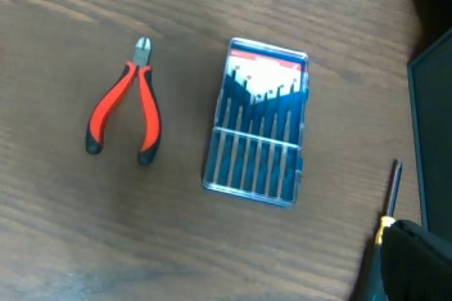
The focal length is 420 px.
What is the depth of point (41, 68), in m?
0.347
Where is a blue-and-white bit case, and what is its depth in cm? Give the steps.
Location: (260, 124)
Endpoints: (214, 113), (304, 131)
Size in pixels = √((304 − 214)² + (131 − 113)²) = 92 px
Actual size ≈ 7.3 cm
Depth = focal length × actual size ÷ size in pixels = 420 × 7.3 ÷ 92 = 33.3 cm
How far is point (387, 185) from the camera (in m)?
0.330
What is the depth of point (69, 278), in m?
0.282
